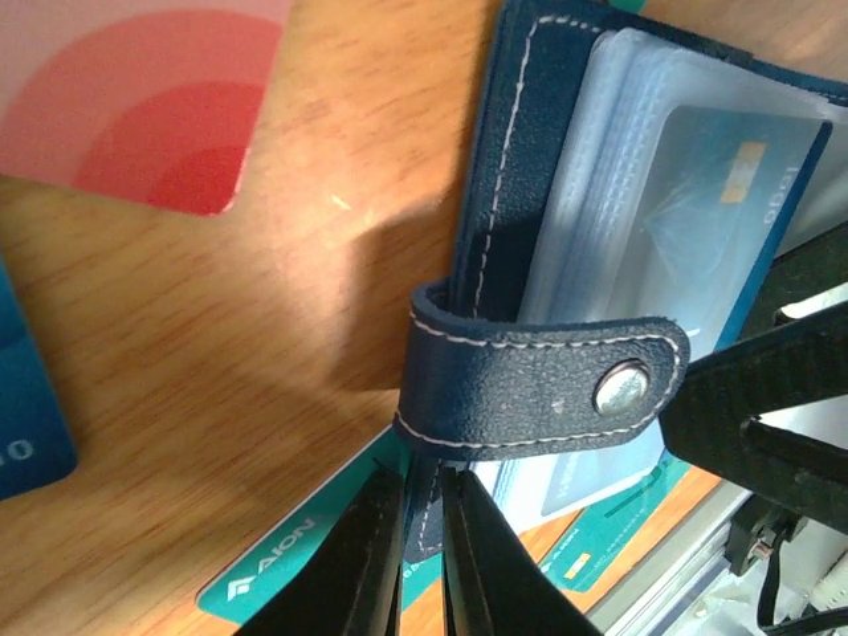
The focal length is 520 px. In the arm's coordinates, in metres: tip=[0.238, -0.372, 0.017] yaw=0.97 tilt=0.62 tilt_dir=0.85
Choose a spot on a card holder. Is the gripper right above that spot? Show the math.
Card holder: at (496, 387)
Where the gripper would land: (423, 497)
Offset right in the picture: about 0.001 m
Offset up in the picture: about 0.035 m
Picture right, in the arm's axes = (cos(yaw), sin(yaw)) = (cos(0.97), sin(0.97)) = (0.565, 0.825)
Picture up, in the arm's axes = (-sin(yaw), cos(yaw)) = (-0.825, 0.565)
Move = offset right * picture right + offset up * picture up = 0.001 * (0.565, 0.825) + 0.035 * (-0.825, 0.565) = (-0.028, 0.021) m
New position = tip + move = (0.238, -0.372) + (-0.028, 0.021) = (0.210, -0.351) m
Length of the move = sqrt((-0.028)^2 + 0.021^2) = 0.035 m
Lined up (within 0.02 m)? 0.035 >= 0.02, so no
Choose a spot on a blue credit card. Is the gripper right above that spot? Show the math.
Blue credit card: at (36, 447)
Where the gripper would land: (423, 497)
Offset right in the picture: about -0.050 m
Offset up in the picture: about 0.035 m
Picture right, in the arm's axes = (cos(yaw), sin(yaw)) = (cos(0.97), sin(0.97)) = (0.565, 0.825)
Picture up, in the arm's axes = (-sin(yaw), cos(yaw)) = (-0.825, 0.565)
Move = offset right * picture right + offset up * picture up = -0.050 * (0.565, 0.825) + 0.035 * (-0.825, 0.565) = (-0.057, -0.021) m
New position = tip + move = (0.238, -0.372) + (-0.057, -0.021) = (0.181, -0.393) m
Length of the move = sqrt((-0.057)^2 + (-0.021)^2) = 0.061 m
Lined up (within 0.02 m)? 0.061 >= 0.02, so no
